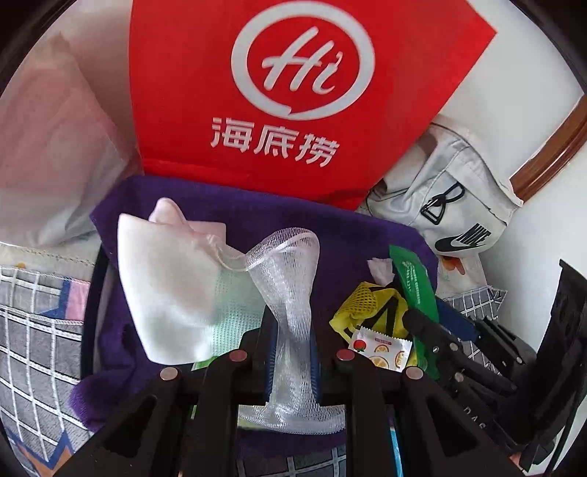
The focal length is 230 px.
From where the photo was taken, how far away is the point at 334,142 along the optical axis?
153mm

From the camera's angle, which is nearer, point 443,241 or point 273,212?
point 273,212

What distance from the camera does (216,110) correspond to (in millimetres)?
122

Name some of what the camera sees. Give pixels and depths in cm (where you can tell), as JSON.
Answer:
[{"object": "purple towel", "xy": [234, 219], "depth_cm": 19.6}, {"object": "small fruit-print sachet", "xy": [381, 348], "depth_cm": 17.8}, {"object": "pink pouch", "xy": [176, 217], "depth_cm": 11.5}, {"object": "pale green mesh cloth", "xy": [230, 312]}, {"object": "yellow net sleeve", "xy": [363, 297]}, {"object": "translucent plastic bag", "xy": [48, 146]}]

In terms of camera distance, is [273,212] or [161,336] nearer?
[161,336]

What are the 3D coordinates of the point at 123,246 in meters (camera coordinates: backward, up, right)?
(-0.089, 0.004, -0.082)

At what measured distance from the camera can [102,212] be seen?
0.420 ft

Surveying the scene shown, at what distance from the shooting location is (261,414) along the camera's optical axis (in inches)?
3.69

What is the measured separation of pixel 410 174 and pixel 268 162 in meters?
0.162

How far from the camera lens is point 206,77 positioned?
9.8 centimetres

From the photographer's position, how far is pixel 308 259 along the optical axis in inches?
4.46

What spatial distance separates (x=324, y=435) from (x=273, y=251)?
13.9cm

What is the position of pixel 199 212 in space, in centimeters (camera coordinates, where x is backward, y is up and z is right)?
(-18.3, 3.7, -7.9)

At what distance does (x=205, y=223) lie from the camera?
167 millimetres

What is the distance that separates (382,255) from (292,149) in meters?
0.165

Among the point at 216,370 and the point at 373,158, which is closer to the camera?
the point at 216,370

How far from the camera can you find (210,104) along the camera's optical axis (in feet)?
0.384
